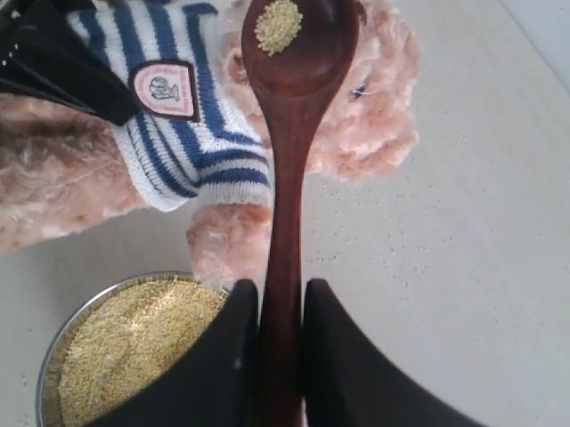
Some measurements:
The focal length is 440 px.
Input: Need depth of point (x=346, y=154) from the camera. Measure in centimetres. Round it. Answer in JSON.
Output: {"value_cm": 24}
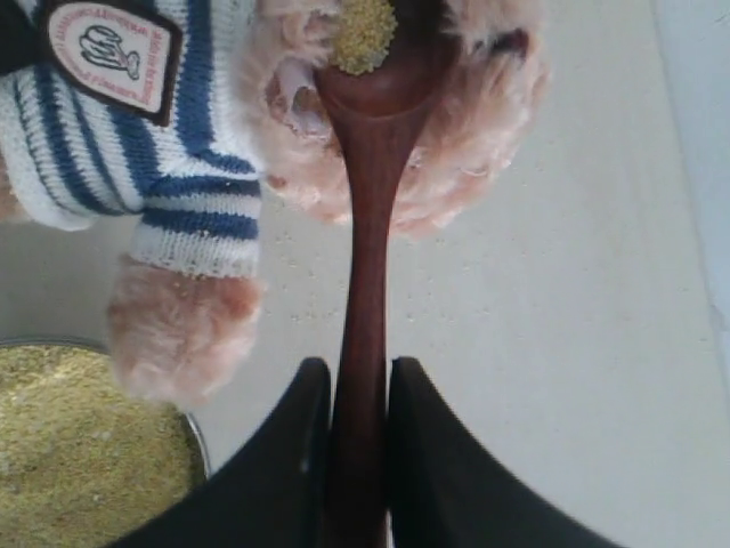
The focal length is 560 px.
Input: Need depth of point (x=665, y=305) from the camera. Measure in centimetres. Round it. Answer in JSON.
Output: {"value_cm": 43}
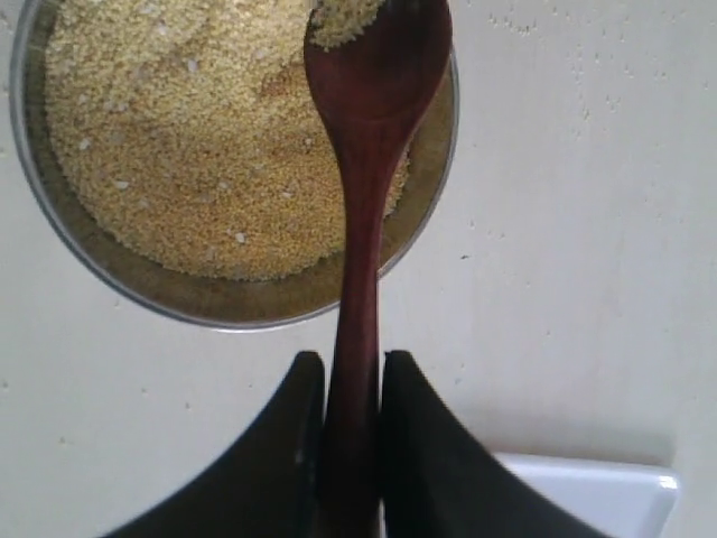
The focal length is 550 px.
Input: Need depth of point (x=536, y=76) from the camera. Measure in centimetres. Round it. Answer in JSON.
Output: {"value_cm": 29}
